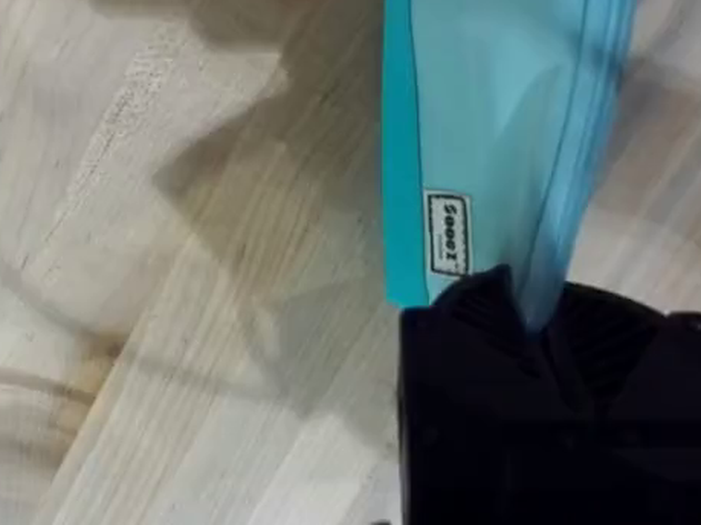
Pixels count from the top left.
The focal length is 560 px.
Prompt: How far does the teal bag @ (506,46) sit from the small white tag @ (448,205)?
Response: About 5.9 centimeters.

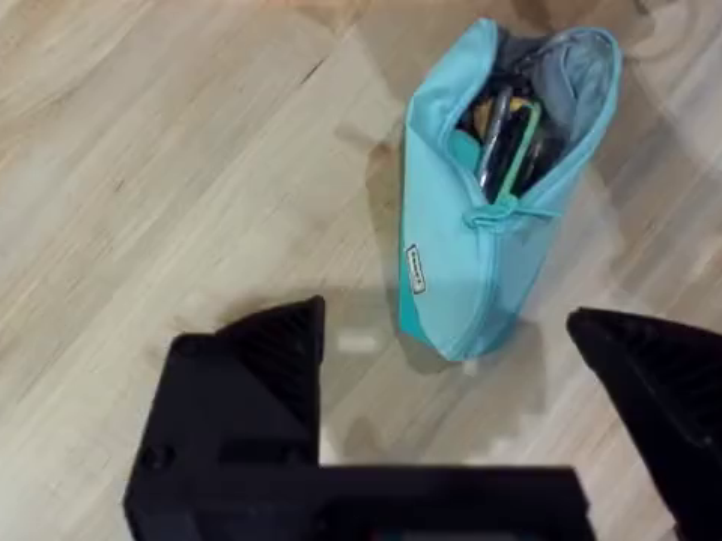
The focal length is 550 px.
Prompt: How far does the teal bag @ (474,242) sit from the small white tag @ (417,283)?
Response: About 5.5 centimeters.

